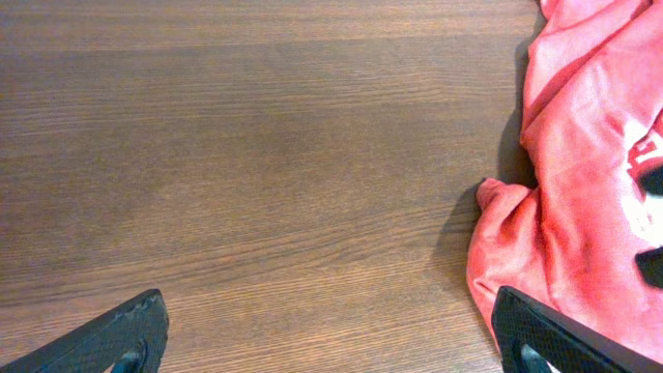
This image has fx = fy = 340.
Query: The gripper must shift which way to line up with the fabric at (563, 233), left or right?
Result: Right.
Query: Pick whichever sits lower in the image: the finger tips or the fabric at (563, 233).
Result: The finger tips.
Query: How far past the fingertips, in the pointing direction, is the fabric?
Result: 21.3 centimetres.
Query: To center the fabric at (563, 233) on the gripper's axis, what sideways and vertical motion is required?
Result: Right 23.4 centimetres, down 11.9 centimetres.
